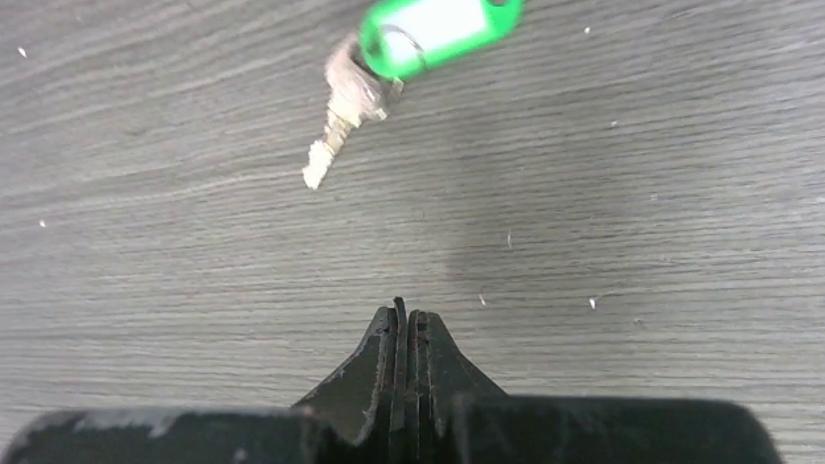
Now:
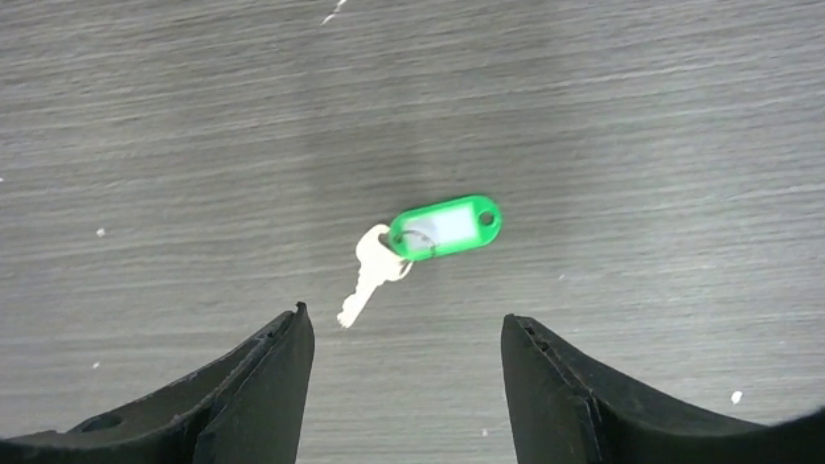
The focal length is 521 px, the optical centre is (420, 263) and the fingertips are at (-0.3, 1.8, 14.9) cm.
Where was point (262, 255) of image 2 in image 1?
[184, 57]
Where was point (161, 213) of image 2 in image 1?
[75, 15]
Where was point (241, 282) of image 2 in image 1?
[166, 98]
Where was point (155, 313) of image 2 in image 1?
[87, 153]
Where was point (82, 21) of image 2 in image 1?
out of view
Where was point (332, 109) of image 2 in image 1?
out of view
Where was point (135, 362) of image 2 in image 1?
[77, 218]
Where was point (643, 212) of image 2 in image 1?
out of view
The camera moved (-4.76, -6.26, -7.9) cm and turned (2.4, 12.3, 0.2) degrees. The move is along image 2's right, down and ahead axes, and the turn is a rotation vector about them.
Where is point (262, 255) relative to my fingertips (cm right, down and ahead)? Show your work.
Match in image 1: (184, 57)
Lens distortion: small
With the camera's turn undone = (184, 57) rotated by (-2.4, -12.3, -0.2) degrees = (37, 57)
Parallax in x = 37 - 262 = -225 px
Pixels from centre = 37 - 420 = -383 px
Depth = (focal length · move right - pixels from centre · move ahead) / parallax = (521 · (-4.76) - (-383) · (-7.9)) / (-225) = (-2479.96 - 3025.7) / (-225) = -5505.66 / (-225) = 24.5 cm
Right of the camera = (x - centre x) · depth / focal length = (262 - 420) · 24.5 / 521 = -7.4 cm
Down from the camera = (y - centre y) · depth / focal length = (255 - 263) · 24.5 / 521 = -0.4 cm
Offset = (right, down, depth) - fingertips = (-7.4, -0.4, 24.5) - (-0.3, 1.8, 14.9) = (-7.1, -2.2, 9.6) cm
Between the fingers? no
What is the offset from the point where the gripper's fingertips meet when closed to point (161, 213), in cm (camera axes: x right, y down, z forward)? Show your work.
Match in image 1: (75, 15)
Lens distortion: small
With the camera's turn undone = (75, 15) rotated by (-2.4, -12.3, -0.2) degrees = (-106, -2)
Parallax in x = -106 - 161 = -267 px
Pixels from centre = -106 - 420 = -526 px
Depth = (focal length · move right - pixels from centre · move ahead) / parallax = (521 · (-4.76) - (-526) · (-7.9)) / (-267) = (-2479.96 - 4155.4) / (-267) = -6635.36 / (-267) = 24.9 cm
Right of the camera = (x - centre x) · depth / focal length = (161 - 420) · 24.9 / 521 = -12.4 cm
Down from the camera = (y - centre y) · depth / focal length = (213 - 263) · 24.9 / 521 = -2.4 cm
Offset = (right, down, depth) - fingertips = (-12.4, -2.4, 24.9) - (-0.3, 1.8, 14.9) = (-12.1, -4.2, 10.0) cm
Between the fingers? no
